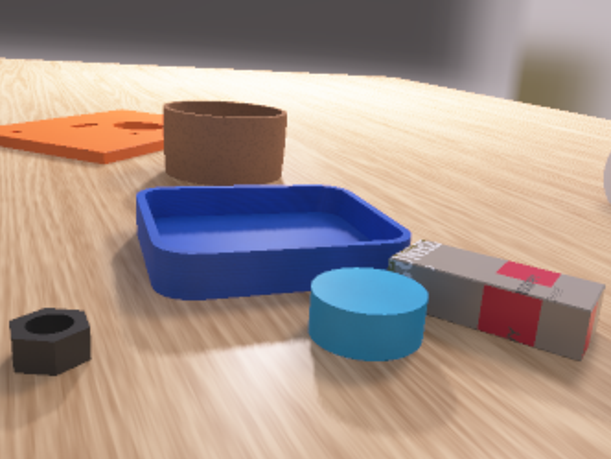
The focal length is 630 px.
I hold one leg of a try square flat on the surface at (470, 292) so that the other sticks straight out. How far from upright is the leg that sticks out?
about 90 degrees
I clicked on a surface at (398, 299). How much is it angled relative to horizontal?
about 0 degrees
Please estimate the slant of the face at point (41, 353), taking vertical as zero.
about 0 degrees
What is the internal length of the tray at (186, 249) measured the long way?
about 5.0 in
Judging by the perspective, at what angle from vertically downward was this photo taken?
about 72 degrees
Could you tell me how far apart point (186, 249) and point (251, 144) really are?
about 6.7 in
